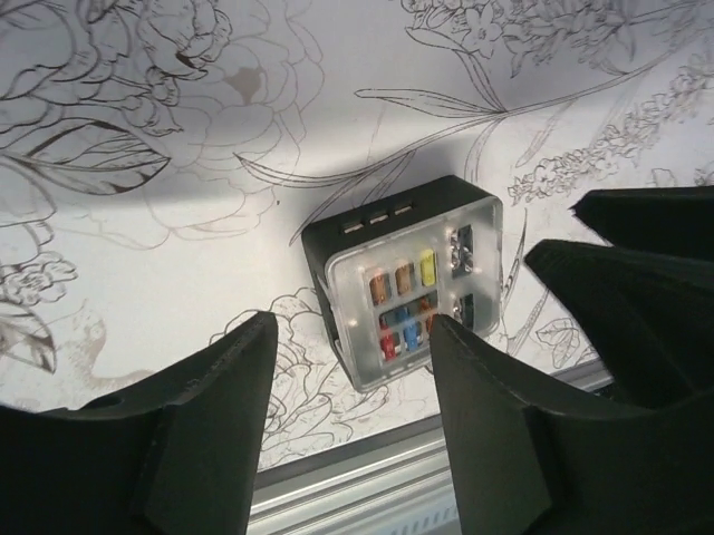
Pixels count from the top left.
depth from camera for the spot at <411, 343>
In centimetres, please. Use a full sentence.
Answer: The camera sees the spot at <411, 343> at a depth of 21.8 centimetres.
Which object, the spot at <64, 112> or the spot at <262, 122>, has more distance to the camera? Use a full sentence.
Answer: Comparing the spot at <262, 122> and the spot at <64, 112>, the more distant object is the spot at <262, 122>.
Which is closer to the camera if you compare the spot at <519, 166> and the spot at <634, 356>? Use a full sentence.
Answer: From the camera's viewpoint, the closer of the spot at <519, 166> and the spot at <634, 356> is the spot at <634, 356>.
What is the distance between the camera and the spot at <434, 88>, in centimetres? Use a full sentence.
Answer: The spot at <434, 88> sits 19.6 centimetres from the camera.
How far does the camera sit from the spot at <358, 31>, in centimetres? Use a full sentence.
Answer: Looking through the camera, the spot at <358, 31> is about 17.1 centimetres away.
